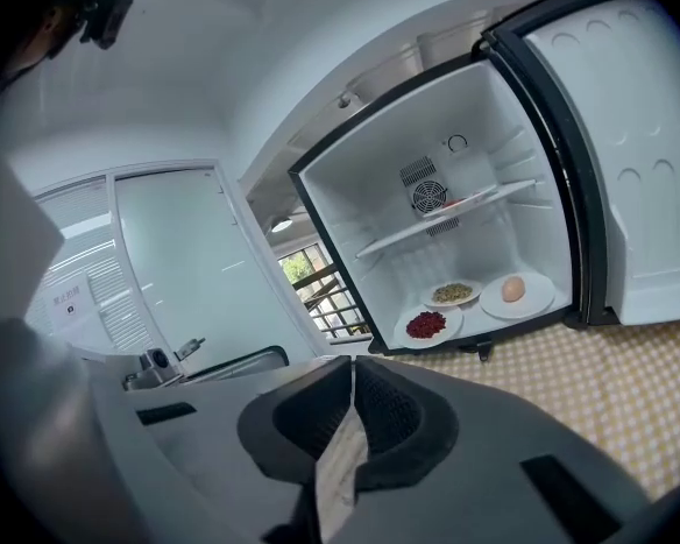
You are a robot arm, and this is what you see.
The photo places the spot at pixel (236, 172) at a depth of 151.1 centimetres.
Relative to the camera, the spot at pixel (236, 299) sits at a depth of 126.9 centimetres.
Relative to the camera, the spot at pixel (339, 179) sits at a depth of 38.0 centimetres.
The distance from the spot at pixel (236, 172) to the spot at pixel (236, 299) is 125.1 centimetres.
